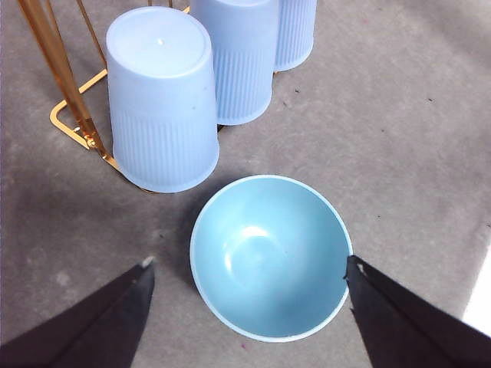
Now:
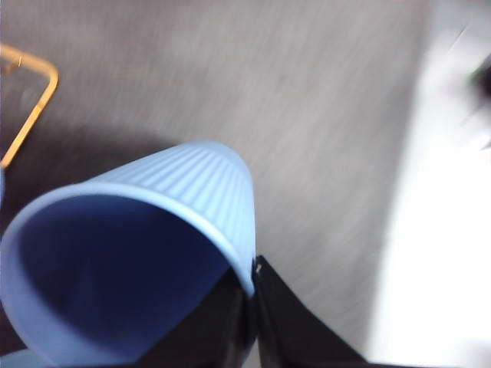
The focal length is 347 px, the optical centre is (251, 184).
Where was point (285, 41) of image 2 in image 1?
[436, 73]
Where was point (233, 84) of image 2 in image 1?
[397, 91]
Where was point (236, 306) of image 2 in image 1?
on the gripper
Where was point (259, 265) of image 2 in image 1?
on the gripper
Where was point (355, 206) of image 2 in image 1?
[478, 194]
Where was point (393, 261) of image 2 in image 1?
out of view
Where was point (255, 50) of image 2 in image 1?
[414, 74]
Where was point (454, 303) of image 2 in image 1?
out of view
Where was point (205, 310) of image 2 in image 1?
on the gripper
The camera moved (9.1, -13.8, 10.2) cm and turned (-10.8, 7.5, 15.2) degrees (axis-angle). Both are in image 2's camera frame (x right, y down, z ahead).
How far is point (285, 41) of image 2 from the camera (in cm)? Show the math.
Match in image 1: (436, 73)
Lens distortion: small
Without the rotation = (436, 73) rotated by (10.8, -7.5, -15.2) degrees = (351, -37)
Parallax in y = -37 − 41 = -78 px
Pixels from centre = -37 − 184 = -221 px
Depth = (focal length × move down − pixels from centre × move ahead) ÷ parallax = (347 × (-13.8) − (-221) × 10.2) ÷ (-78) = (-4788.6 − (-2254.2)) ÷ (-78) = -2534.4 ÷ (-78) = 32.5 cm
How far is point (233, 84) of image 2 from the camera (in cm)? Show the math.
Match in image 1: (397, 91)
Lens distortion: small
Without the rotation = (397, 91) rotated by (10.8, -7.5, -15.2) degrees = (317, -9)
Parallax in y = -9 − 84 = -93 px
Pixels from centre = -9 − 184 = -193 px
Depth = (focal length × move down − pixels from centre × move ahead) ÷ parallax = (347 × (-13.8) − (-193) × 10.2) ÷ (-93) = (-4788.6 − (-1968.6)) ÷ (-93) = -2820 ÷ (-93) = 30.3 cm
